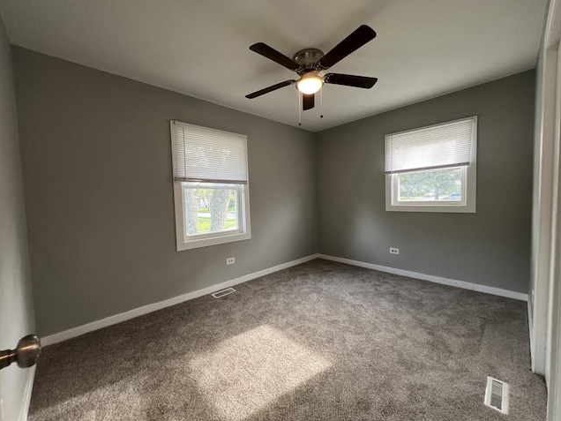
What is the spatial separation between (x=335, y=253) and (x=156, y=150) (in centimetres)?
342

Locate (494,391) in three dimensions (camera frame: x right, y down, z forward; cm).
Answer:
(137, 116, 152)

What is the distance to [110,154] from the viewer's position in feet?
7.93

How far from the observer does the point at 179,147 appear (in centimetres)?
287

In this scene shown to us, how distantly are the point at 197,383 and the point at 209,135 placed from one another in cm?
268

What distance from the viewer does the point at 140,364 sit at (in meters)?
1.85

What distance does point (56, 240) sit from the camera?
7.00 ft

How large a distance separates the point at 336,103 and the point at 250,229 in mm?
2202

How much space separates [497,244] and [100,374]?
4152 millimetres

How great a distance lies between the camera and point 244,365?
1.81 m

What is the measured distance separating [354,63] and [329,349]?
265cm

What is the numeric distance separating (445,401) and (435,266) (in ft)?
7.33

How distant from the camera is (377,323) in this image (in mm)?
2342

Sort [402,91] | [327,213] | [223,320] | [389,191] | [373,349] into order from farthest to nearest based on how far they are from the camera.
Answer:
[327,213]
[389,191]
[402,91]
[223,320]
[373,349]

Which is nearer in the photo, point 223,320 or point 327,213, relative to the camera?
point 223,320

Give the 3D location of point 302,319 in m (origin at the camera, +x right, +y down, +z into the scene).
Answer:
(0.23, 1.13, 2.47)

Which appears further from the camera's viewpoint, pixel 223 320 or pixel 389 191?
pixel 389 191

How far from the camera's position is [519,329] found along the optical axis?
2.15m

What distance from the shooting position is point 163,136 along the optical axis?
9.05 ft

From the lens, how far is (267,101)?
3198mm

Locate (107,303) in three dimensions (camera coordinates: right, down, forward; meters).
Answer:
(-1.76, 0.94, 2.41)

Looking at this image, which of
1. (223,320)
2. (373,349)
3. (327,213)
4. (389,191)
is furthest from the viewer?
(327,213)

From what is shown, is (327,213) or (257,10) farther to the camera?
(327,213)
